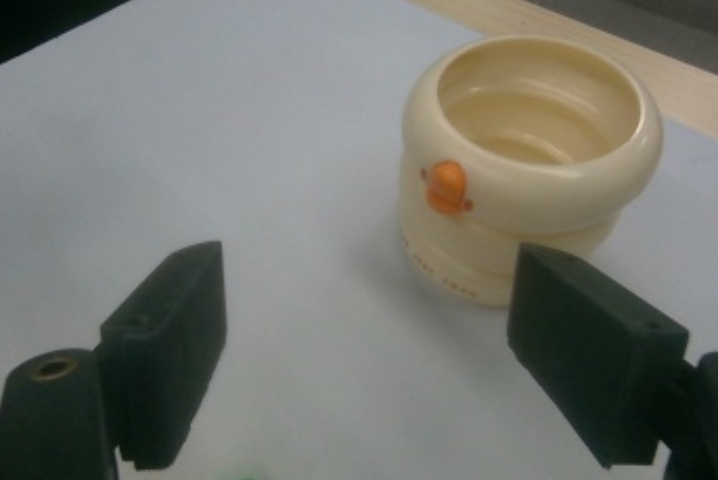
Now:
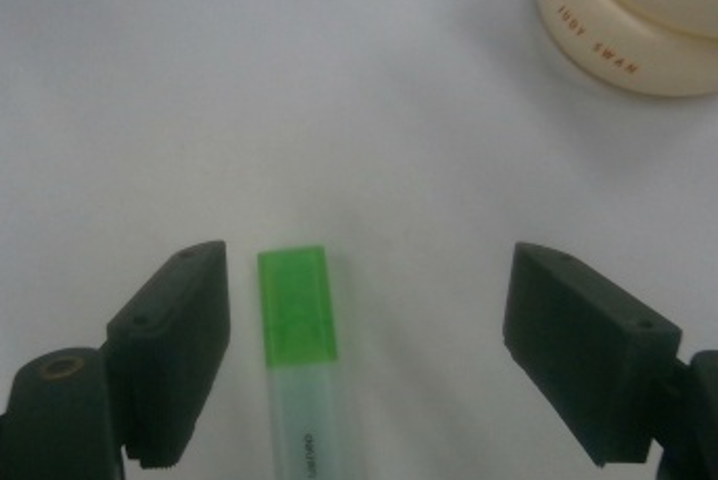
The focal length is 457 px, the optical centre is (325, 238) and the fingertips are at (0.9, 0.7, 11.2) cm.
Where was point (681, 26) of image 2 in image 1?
[493, 269]
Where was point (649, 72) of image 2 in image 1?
[485, 295]
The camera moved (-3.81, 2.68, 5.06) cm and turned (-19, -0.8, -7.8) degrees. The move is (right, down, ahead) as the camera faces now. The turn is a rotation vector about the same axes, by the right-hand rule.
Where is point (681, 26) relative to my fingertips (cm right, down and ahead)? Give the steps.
Match in image 1: (493, 269)
Lens distortion: small
Corrected for the turn = (493, 269) rotated by (19, 0.8, 7.8) degrees = (509, 139)
Shift in x = 509 - 681 = -172 px
Pixels from centre = 509 - 325 = 184 px
Depth = (focal length × move right - pixels from centre × move ahead) / shift = (457 × (-3.81) - 184 × 5.06) / (-172) = (-1741.17 - 931.04) / (-172) = -2672.21 / (-172) = 15.5 cm
Right of the camera ≈ 12.2 cm
Down from the camera ≈ -7.3 cm
From the fingertips = (right, down, depth) - fingertips = (12.2, -7.3, 15.5) - (0.9, 0.7, 11.2) = (11.3, -8.0, 4.3) cm
Between the fingers? no
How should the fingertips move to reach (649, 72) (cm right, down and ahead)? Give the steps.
Match in image 1: (485, 295)
Lens distortion: small
Corrected for the turn = (485, 295) rotated by (19, 0.8, 7.8) degrees = (494, 164)
Shift in x = 494 - 649 = -155 px
Pixels from centre = 494 - 325 = 169 px
Depth = (focal length × move right - pixels from centre × move ahead) / shift = (457 × (-3.81) - 169 × 5.06) / (-155) = (-1741.17 - 855.14) / (-155) = -2596.31 / (-155) = 16.8 cm
Right of the camera ≈ 12.1 cm
Down from the camera ≈ -6.2 cm
From the fingertips = (right, down, depth) - fingertips = (12.1, -6.2, 16.8) - (0.9, 0.7, 11.2) = (11.2, -6.9, 5.6) cm
Between the fingers? no
